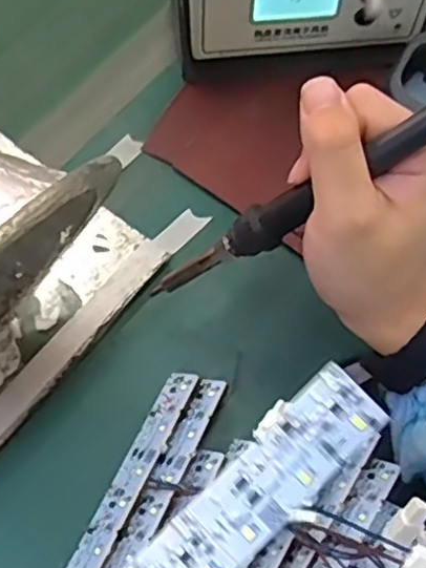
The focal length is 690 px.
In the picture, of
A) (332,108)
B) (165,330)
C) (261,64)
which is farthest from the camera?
(261,64)

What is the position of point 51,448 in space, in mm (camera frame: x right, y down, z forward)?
(-83, 85, 356)

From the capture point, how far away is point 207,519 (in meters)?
0.210

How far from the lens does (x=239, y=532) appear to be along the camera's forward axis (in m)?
0.208

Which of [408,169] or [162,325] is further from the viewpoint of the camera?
[162,325]

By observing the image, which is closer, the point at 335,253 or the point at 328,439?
the point at 328,439

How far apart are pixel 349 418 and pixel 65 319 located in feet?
0.705

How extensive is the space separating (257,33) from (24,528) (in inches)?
12.60

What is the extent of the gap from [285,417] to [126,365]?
175 mm

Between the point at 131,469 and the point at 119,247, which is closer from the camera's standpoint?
the point at 131,469

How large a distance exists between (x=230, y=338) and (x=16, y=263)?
0.122 metres

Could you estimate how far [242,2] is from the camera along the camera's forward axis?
419 millimetres

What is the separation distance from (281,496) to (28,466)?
0.185m

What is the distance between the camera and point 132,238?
1.329ft

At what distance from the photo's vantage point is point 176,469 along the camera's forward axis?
1.105 ft

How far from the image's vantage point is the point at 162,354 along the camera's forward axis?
0.378m

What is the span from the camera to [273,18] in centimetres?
43.2

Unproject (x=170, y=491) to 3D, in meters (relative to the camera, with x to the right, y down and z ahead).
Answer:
(-0.020, 0.101, 0.330)

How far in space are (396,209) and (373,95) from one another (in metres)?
0.049

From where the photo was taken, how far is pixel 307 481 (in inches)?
8.25

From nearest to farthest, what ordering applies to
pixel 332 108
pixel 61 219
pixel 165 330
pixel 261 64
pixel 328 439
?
1. pixel 328 439
2. pixel 332 108
3. pixel 61 219
4. pixel 165 330
5. pixel 261 64

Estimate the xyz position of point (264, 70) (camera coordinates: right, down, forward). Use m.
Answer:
(0.034, -0.140, 0.459)

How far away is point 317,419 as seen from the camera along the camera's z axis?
8.37 inches
